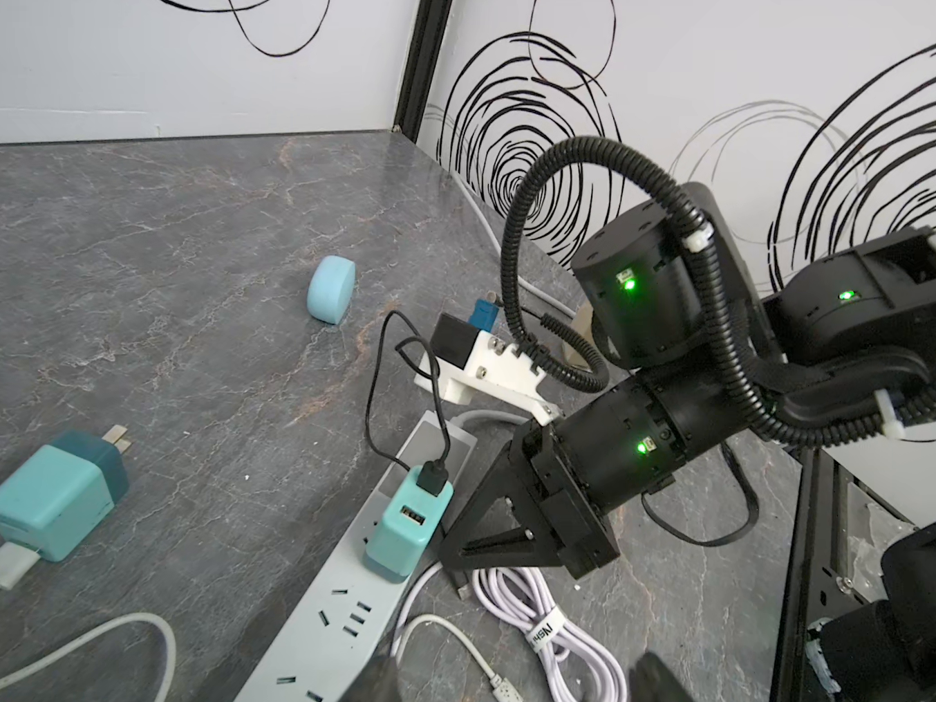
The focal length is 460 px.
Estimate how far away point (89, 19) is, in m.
0.40
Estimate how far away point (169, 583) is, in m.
0.24
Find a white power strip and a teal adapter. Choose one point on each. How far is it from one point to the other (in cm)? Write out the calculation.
White power strip: pixel (319, 616), depth ≈ 22.7 cm
Teal adapter: pixel (404, 528), depth ≈ 22.3 cm
Gap across the image ≈ 5.9 cm
Depth gap = 22.7 - 22.3 = 0.4 cm
Distance = sqrt(gap across the image^2 + depth gap^2) = sqrt(5.9^2 + 0.4^2) = 5.9 cm
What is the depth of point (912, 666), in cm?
30.9
